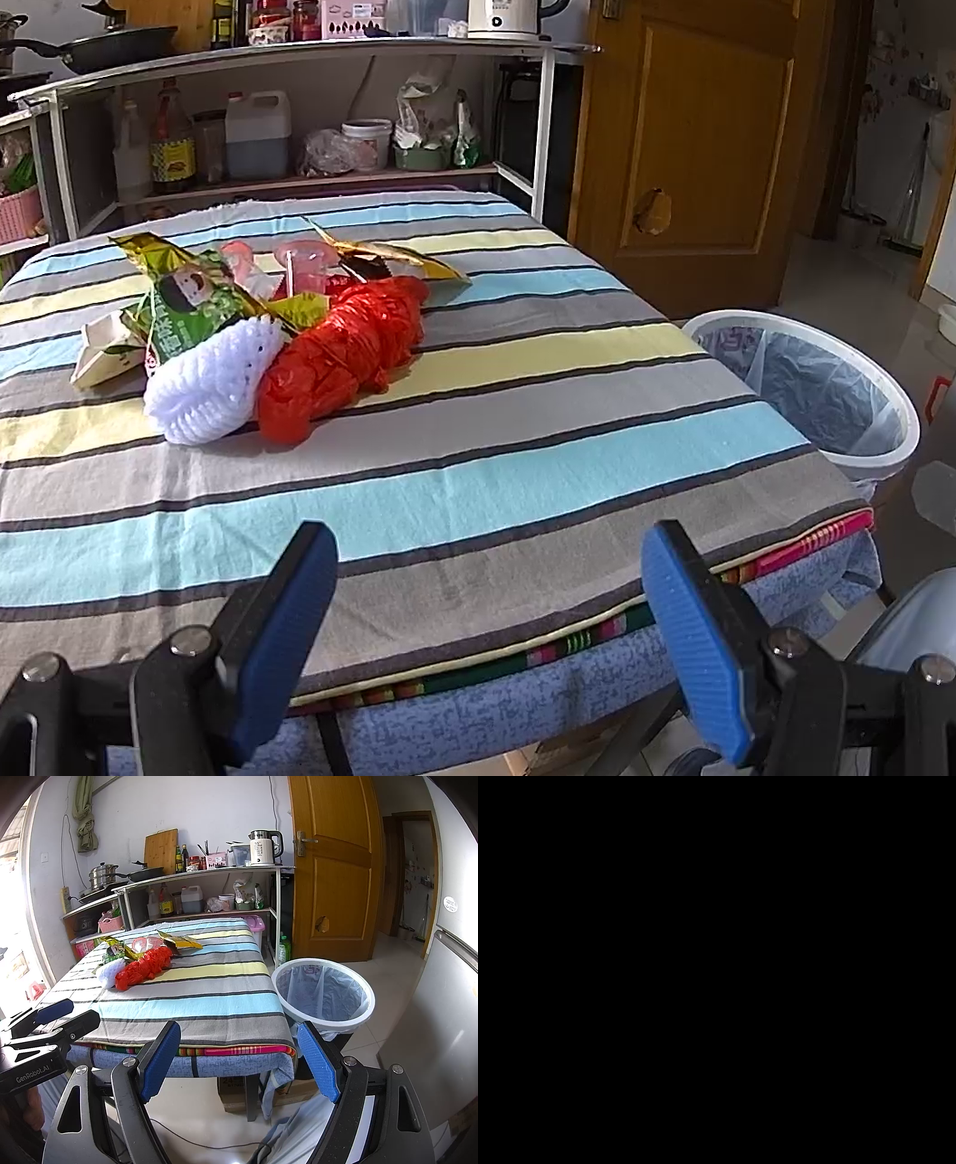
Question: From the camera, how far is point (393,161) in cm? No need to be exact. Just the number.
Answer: 132

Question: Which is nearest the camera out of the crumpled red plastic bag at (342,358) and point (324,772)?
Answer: point (324,772)

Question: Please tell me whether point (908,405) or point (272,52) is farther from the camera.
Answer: point (272,52)

